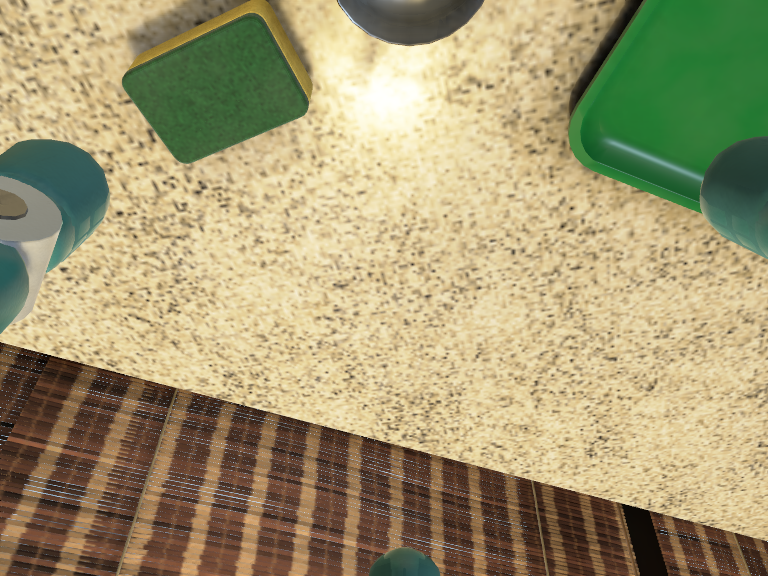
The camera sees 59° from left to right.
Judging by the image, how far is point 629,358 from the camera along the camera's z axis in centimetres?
58.7

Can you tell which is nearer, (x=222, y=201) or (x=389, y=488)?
(x=222, y=201)

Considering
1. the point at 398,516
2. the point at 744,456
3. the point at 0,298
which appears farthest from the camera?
the point at 398,516

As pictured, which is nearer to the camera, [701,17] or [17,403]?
[701,17]

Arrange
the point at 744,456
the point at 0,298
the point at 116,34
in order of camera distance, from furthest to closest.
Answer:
the point at 744,456 → the point at 116,34 → the point at 0,298

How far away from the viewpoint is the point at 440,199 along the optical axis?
482mm

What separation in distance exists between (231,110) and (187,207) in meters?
0.111

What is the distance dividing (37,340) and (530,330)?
42.1cm

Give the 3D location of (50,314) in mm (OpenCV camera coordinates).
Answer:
(-277, 22, 565)

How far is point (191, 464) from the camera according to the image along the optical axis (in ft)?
3.749

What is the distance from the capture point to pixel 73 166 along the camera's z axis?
0.110m

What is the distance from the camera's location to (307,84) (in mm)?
413

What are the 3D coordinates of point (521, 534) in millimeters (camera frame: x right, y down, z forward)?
(263, 472, 1304)

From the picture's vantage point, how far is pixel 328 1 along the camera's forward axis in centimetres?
39.4

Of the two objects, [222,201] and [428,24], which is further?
[222,201]

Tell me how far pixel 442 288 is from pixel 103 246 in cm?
26.2

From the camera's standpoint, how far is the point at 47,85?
1.415ft

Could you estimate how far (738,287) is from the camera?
0.531 meters

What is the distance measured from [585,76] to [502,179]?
8.6 centimetres

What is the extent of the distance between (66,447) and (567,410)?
0.825m

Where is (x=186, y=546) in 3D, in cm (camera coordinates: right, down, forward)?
(-30.3, 39.7, 104.6)

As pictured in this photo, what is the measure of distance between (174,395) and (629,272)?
2.985 ft

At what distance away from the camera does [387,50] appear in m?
0.412
